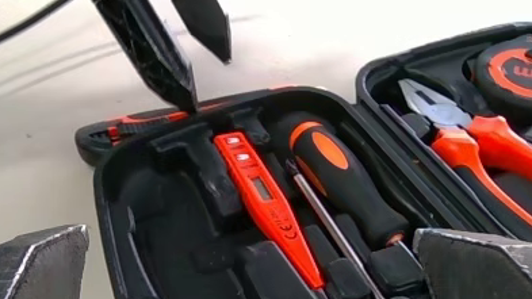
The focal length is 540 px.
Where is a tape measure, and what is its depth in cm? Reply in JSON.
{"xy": [528, 81], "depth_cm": 26.8}
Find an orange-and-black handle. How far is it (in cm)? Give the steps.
Location: (329, 165)
Edges: (325, 193), (360, 162)
Span in pixels = sqrt((360 - 325)^2 + (193 - 162)^2) = 47 px
True span ≈ 2.1 cm
Distance from the camera = focal length * true span / span in pixels = 540 * 2.1 / 47 = 24.1 cm
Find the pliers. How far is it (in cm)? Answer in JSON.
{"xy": [474, 145], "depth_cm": 23.7}
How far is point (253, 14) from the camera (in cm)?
37.7
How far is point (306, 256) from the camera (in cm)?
21.9
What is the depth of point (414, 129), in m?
0.256
